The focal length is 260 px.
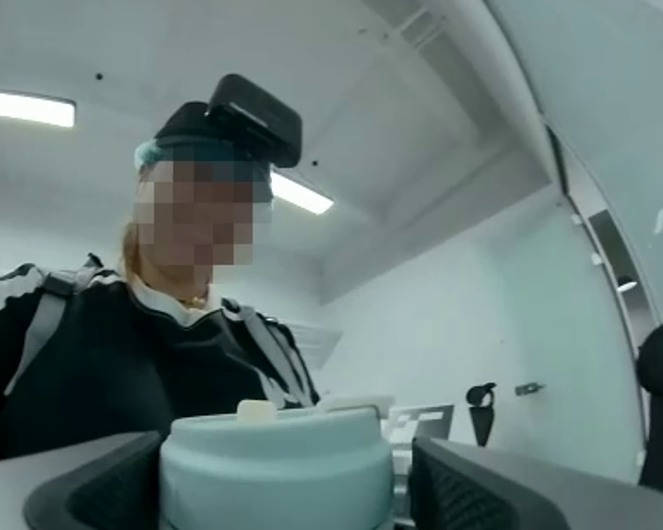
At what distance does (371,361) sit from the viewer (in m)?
2.868

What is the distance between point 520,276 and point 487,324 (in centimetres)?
47.5

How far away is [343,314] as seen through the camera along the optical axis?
3.416 meters

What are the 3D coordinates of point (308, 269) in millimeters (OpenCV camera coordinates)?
(-334, 60, 3952)

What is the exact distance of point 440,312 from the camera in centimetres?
243.1

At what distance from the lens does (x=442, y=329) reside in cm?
236.8

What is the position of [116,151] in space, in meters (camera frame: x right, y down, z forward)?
(-2.051, -1.235, 2.037)

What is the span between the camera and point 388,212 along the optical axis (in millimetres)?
3312

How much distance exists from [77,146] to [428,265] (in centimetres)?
374.6

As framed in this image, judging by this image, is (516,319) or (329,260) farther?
(329,260)

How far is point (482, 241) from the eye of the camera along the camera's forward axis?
7.554ft

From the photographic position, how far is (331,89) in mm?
2126

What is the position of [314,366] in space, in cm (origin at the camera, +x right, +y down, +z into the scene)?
(-20.7, 134.7, 331.8)

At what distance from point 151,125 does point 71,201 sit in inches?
54.90

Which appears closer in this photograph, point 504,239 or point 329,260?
point 504,239

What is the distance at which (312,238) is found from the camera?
3.707 metres

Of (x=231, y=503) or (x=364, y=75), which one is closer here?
(x=231, y=503)

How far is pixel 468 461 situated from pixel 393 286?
2.969 m

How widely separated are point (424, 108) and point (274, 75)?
1.396m

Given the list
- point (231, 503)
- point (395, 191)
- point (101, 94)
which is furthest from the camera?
point (395, 191)

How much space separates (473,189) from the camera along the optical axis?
2.504 meters

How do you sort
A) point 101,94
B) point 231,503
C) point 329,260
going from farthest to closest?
point 329,260 → point 101,94 → point 231,503

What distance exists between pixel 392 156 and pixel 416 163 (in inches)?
12.54
